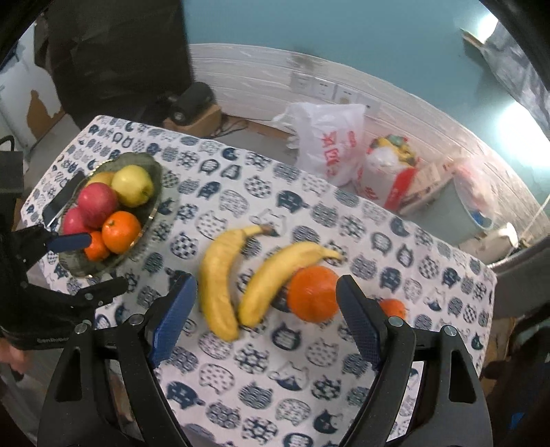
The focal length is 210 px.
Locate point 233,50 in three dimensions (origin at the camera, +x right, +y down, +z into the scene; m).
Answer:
(-0.128, -0.689, 0.631)

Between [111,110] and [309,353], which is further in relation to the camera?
[111,110]

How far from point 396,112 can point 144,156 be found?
2.477 ft

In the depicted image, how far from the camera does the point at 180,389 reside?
18.3 cm

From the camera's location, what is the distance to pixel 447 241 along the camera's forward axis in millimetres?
553

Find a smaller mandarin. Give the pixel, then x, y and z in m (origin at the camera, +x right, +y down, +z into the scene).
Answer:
[394, 308], at (0.161, 0.107, 0.216)

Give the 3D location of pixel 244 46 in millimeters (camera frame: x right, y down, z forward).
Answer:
(-81, -678, 602)

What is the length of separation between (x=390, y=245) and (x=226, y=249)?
0.778 feet

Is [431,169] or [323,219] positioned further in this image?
[431,169]

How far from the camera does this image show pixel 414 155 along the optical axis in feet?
1.86

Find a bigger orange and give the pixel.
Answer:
(313, 294)

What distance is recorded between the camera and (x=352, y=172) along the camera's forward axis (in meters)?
0.74

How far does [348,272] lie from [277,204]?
5.60 inches

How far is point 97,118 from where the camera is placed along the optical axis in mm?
446

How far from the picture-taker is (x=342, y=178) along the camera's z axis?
0.76 metres

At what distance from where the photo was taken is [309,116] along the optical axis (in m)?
0.61

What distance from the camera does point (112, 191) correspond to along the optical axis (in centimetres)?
25.5

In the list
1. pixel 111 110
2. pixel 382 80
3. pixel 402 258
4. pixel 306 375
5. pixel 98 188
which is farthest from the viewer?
pixel 111 110

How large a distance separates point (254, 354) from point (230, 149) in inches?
12.56
